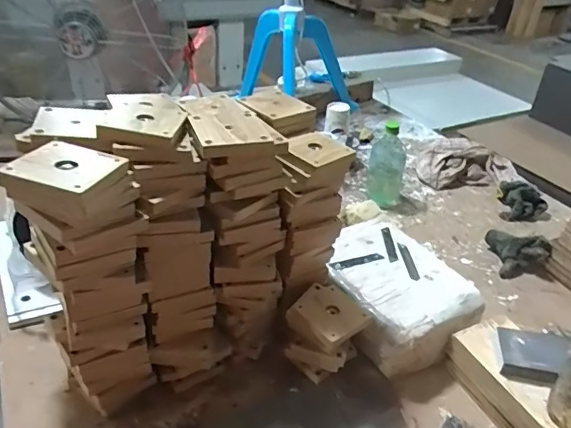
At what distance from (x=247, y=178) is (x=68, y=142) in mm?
196

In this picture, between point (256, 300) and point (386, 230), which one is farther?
point (386, 230)

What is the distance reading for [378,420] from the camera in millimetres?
680

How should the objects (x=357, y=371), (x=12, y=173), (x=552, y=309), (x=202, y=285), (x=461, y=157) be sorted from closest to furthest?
1. (x=12, y=173)
2. (x=202, y=285)
3. (x=357, y=371)
4. (x=552, y=309)
5. (x=461, y=157)

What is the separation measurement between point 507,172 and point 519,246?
0.345 metres

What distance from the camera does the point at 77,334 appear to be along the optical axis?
524mm

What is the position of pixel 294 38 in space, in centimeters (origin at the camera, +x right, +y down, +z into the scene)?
(2.4, -47.9, 130.3)

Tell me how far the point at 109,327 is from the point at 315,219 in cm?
29.5

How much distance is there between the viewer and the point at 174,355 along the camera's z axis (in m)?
0.633

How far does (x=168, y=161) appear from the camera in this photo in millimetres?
515

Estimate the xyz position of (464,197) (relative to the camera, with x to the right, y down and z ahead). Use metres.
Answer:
(0.444, -0.042, 1.187)

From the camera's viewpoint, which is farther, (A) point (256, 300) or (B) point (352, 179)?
(B) point (352, 179)

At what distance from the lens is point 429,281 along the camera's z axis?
2.596 ft

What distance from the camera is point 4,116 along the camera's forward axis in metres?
1.271

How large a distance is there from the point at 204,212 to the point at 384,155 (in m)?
0.601

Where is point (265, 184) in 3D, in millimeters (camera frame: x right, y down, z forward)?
(-25, -36, 588)

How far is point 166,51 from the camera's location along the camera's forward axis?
1.174 m

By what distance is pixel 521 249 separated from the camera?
0.956m

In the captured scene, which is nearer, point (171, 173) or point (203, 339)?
point (171, 173)

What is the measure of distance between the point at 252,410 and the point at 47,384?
28.6 centimetres

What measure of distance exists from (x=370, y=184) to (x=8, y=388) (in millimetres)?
791

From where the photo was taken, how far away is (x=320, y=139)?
65.5 cm

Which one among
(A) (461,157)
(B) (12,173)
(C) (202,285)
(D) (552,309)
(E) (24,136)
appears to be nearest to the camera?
(B) (12,173)
